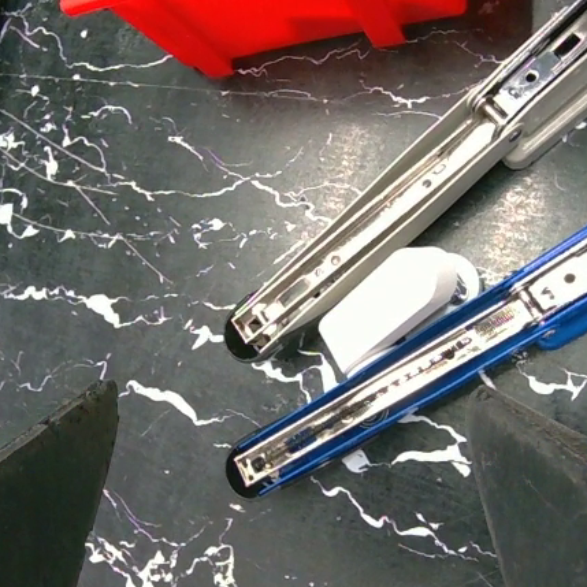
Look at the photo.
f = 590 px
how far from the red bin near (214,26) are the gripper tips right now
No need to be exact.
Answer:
About 8 in.
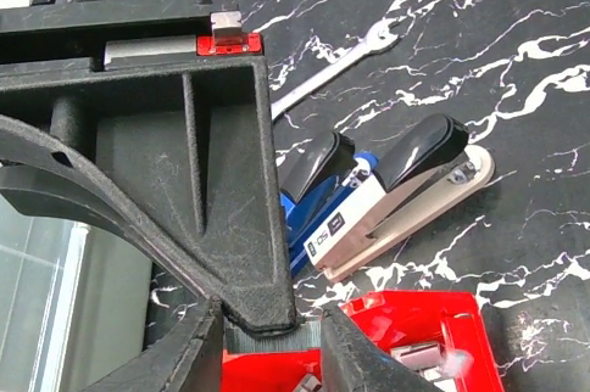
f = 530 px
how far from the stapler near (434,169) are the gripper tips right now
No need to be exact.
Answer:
About 10 in.
